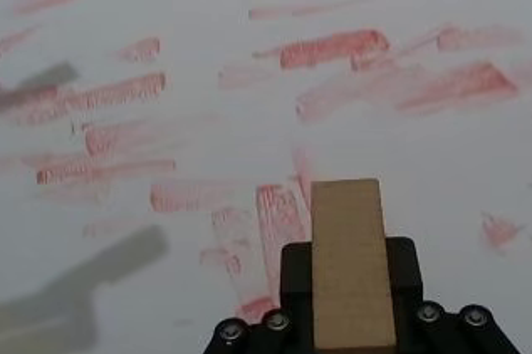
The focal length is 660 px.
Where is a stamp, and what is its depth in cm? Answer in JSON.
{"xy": [348, 260], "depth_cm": 15.8}
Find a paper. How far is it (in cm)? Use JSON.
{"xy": [467, 160], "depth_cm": 21.9}
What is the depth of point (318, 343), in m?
0.14
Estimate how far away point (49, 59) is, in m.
0.26
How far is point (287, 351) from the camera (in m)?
0.14
